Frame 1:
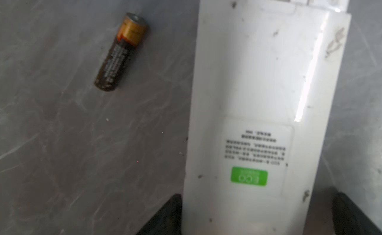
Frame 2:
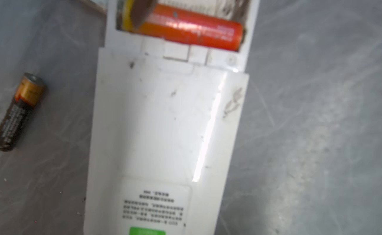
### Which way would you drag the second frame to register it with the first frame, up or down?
up

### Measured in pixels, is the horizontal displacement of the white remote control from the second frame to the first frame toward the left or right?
right

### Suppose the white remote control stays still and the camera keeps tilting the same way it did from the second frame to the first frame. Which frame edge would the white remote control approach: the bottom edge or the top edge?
the top edge

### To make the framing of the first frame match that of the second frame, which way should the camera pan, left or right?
right

